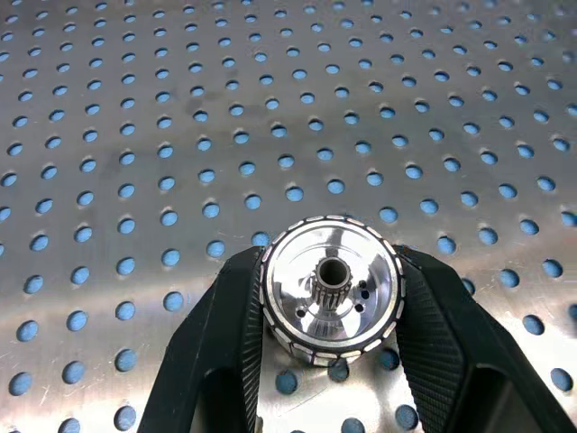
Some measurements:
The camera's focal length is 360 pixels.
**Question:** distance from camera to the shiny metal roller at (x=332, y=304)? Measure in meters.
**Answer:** Looks like 0.085 m.

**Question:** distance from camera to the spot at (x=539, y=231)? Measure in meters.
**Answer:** Looks like 0.133 m.

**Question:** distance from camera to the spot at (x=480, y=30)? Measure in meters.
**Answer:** Looks like 0.191 m.

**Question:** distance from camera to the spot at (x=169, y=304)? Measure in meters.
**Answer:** Looks like 0.122 m.

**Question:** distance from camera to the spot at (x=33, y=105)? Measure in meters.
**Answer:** Looks like 0.172 m.

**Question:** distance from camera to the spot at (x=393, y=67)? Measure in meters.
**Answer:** Looks like 0.177 m.

